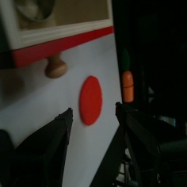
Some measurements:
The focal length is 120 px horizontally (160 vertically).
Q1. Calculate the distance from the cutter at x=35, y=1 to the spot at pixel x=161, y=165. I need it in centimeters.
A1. 21.4 cm

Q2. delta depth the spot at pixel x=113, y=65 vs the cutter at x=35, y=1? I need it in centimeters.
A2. 22.1 cm

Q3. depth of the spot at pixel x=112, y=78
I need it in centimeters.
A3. 39.4 cm

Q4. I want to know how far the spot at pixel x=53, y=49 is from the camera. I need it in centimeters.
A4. 9.2 cm

